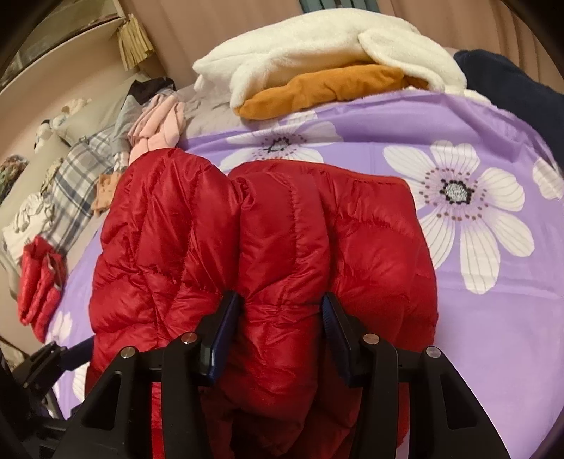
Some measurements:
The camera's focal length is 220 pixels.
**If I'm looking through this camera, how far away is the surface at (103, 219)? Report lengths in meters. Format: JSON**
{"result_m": 0.504}

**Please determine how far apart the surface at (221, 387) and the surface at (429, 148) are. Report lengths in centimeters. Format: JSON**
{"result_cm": 36.2}

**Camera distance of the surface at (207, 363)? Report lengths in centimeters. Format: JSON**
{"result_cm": 6.7}

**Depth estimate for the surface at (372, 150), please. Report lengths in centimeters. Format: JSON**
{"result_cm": 28.4}

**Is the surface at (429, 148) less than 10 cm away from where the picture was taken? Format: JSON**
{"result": false}

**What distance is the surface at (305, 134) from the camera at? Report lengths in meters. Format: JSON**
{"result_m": 0.331}

